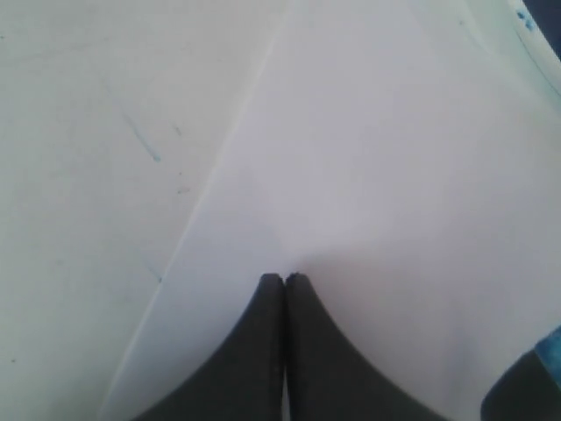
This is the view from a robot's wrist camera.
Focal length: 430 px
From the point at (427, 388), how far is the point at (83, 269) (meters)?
0.108

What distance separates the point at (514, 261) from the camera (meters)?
0.177

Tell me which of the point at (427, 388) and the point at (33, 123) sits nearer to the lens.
point at (33, 123)

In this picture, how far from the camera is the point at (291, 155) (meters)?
0.149

